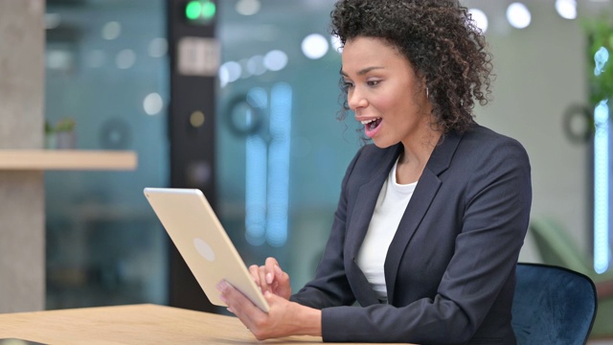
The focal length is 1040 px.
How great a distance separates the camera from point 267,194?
16.1ft

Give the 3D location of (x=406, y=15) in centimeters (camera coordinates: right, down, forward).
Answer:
(21, -33, 217)

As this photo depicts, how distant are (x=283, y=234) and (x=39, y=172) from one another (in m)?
1.26

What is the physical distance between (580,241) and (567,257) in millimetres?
751

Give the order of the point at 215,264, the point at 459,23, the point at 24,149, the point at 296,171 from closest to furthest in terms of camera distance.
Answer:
the point at 215,264 → the point at 459,23 → the point at 24,149 → the point at 296,171

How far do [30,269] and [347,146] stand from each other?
66.3 inches

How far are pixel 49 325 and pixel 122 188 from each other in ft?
8.34

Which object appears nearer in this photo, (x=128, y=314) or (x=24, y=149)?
(x=128, y=314)

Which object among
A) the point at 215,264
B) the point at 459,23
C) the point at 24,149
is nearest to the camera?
the point at 215,264

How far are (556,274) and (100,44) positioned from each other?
2.85 m

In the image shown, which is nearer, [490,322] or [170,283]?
[490,322]

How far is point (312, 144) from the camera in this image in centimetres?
504

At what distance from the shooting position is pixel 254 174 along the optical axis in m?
4.89

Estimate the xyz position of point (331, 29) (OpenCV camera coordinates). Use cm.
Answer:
(6, -32, 235)

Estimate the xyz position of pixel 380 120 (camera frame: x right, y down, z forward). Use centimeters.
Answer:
(16, -11, 219)

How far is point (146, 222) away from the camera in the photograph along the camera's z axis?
15.4 feet

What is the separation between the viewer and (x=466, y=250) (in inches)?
78.5

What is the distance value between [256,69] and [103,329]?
2.96 metres

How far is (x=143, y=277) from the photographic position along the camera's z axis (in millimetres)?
4715

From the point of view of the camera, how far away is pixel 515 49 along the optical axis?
217 inches

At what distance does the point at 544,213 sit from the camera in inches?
223

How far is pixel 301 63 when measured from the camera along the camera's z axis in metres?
4.98

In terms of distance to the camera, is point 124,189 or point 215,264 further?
point 124,189
